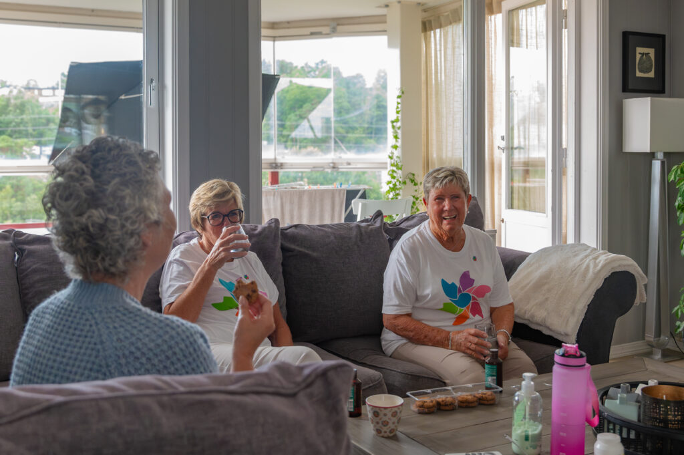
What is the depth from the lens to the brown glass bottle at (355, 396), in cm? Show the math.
Edge pixels: (355, 368), (354, 417)
Real size across the line of sight ≈ 12.9 cm
Size in pixels = √((355 − 354)² + (417 − 368)²) = 49 px
Focal length ≈ 670 px
Distance = focal length × real size / size in pixels = 670 × 12.9 / 49 = 176.4 cm
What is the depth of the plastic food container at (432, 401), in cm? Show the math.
Edge pixels: (411, 403), (456, 397)
Real size across the line of sight ≈ 12.3 cm
Size in pixels = √((456 − 411)² + (403 − 397)²) = 45 px
Distance = focal length × real size / size in pixels = 670 × 12.3 / 45 = 183.1 cm
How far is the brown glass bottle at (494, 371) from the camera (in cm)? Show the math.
Edge pixels: (493, 349), (493, 388)
Real size across the line of sight ≈ 11.5 cm
Size in pixels = 388 − 349 = 39 px
Distance = focal length × real size / size in pixels = 670 × 11.5 / 39 = 197.6 cm
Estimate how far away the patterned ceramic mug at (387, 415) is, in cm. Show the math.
Edge pixels: (384, 393), (384, 437)
Real size across the line of sight ≈ 10.6 cm
Size in pixels = 437 − 393 = 44 px
Distance = focal length × real size / size in pixels = 670 × 10.6 / 44 = 161.4 cm
